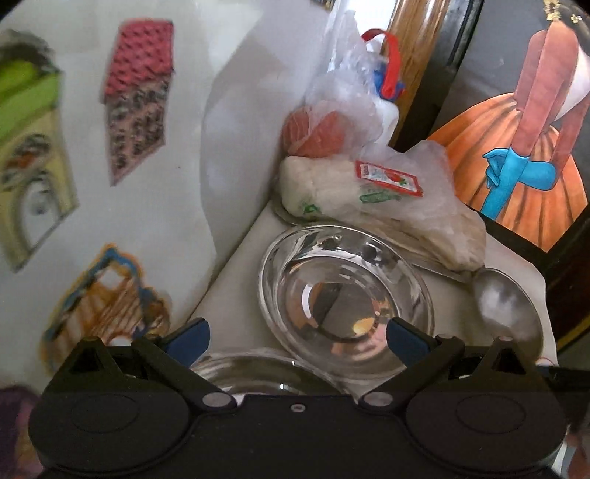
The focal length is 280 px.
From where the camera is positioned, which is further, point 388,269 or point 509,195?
point 509,195

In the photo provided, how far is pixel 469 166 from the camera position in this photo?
0.60 metres

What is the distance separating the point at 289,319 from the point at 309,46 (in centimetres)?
27.6

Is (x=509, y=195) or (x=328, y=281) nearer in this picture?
(x=328, y=281)

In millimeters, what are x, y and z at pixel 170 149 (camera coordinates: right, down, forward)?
(-62, -51, 117)

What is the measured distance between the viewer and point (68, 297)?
80 millimetres

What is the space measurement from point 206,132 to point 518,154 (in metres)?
0.76

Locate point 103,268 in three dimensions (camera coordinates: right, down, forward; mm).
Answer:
(-85, 6, 98)

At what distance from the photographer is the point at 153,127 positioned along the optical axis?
0.10 meters

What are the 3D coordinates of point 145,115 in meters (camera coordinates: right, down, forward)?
(-0.062, -0.056, 0.089)

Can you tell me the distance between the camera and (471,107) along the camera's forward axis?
49.4 centimetres

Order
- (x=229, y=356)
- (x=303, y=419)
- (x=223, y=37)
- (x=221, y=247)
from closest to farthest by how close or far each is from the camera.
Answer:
1. (x=303, y=419)
2. (x=223, y=37)
3. (x=229, y=356)
4. (x=221, y=247)

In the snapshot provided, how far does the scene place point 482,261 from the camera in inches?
11.90

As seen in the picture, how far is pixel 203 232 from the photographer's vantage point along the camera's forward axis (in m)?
0.18

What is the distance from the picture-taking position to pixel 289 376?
0.562 ft

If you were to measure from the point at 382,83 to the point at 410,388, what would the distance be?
342 mm

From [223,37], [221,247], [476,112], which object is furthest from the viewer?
[476,112]

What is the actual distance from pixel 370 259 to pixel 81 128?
0.28 meters

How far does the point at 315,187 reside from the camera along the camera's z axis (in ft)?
0.89

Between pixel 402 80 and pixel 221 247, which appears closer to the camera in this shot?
pixel 221 247

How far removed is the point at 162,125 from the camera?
102 mm

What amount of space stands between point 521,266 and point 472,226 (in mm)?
214

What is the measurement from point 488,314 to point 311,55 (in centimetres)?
34.9
